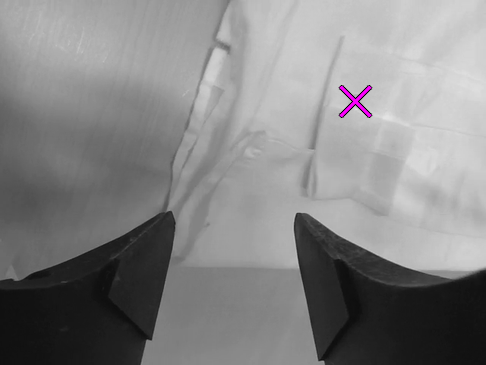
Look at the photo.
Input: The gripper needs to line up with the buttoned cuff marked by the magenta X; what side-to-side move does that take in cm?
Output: Right: 9.5 centimeters
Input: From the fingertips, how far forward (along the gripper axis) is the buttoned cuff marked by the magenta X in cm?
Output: 12.1 centimeters
